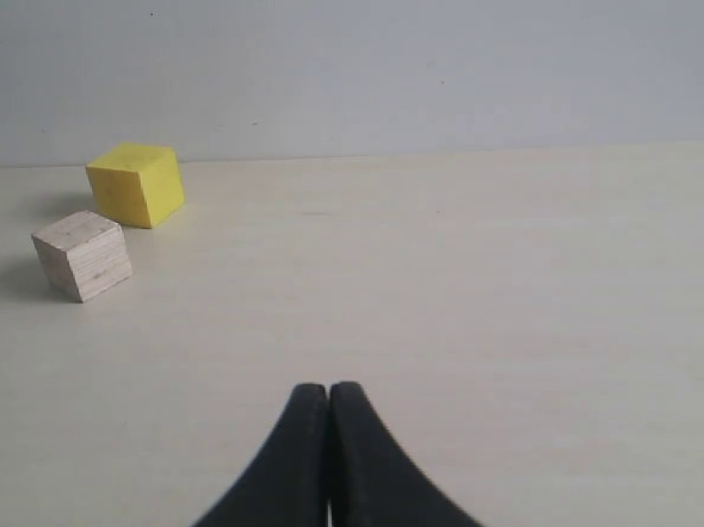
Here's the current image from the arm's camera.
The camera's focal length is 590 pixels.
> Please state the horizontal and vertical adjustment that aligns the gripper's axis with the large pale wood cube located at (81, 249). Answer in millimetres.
It's 182 mm left and 76 mm down in the gripper's frame.
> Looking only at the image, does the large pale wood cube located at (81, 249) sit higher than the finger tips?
Yes.
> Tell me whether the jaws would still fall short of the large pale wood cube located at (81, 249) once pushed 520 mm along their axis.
No.
